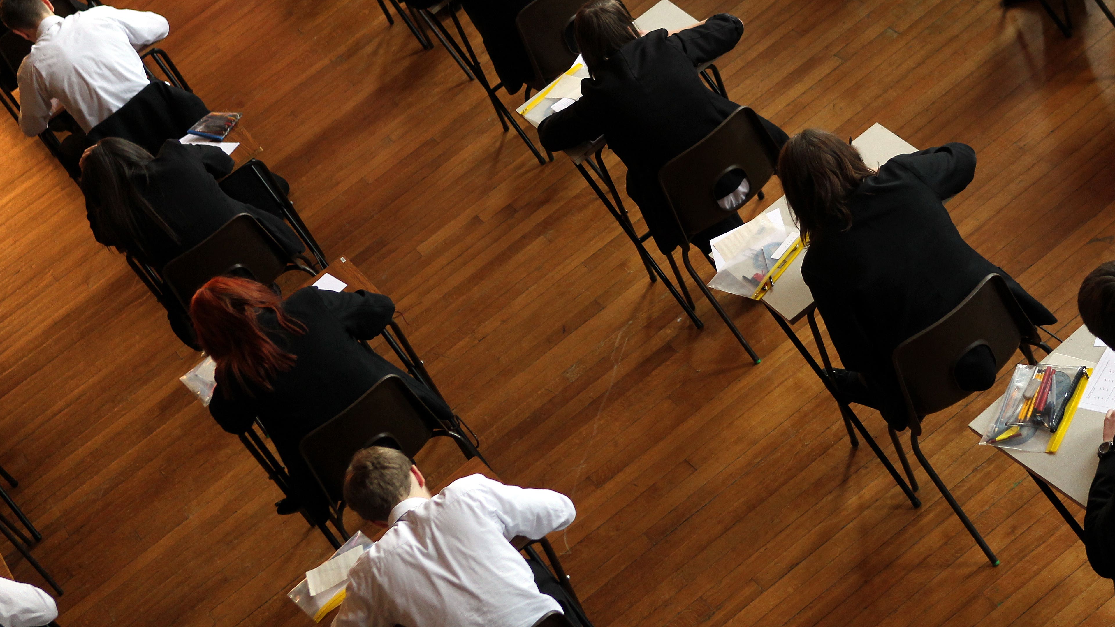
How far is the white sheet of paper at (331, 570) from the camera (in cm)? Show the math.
Edge pixels: (307, 582), (364, 550)
True span parallel to the image plane ≈ 17.6 cm
Span in pixels = √((364 − 307)² + (582 − 550)²) = 65 px
Focal length ≈ 2330 px
Depth = focal length × true span / span in pixels = 2330 × 17.6 / 65 = 630.9 cm
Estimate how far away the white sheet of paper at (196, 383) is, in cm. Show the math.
Edge pixels: (180, 376), (208, 405)
True span parallel to the image plane ≈ 13.1 cm
Span in pixels = √((208 − 180)² + (405 − 376)²) = 40 px
Depth = focal length × true span / span in pixels = 2330 × 13.1 / 40 = 763.1 cm
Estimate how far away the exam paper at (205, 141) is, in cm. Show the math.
Edge pixels: (179, 139), (236, 148)
True span parallel to the image plane ≈ 23.0 cm
Span in pixels = √((236 − 179)² + (148 − 139)²) = 58 px
Depth = focal length × true span / span in pixels = 2330 × 23.0 / 58 = 924.0 cm
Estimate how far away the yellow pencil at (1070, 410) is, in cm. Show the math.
Edge pixels: (1088, 369), (1049, 454)
True span parallel to the image plane ≈ 21.7 cm
Span in pixels = √((1088 − 1049)² + (454 − 369)²) = 94 px
Depth = focal length × true span / span in pixels = 2330 × 21.7 / 94 = 537.9 cm
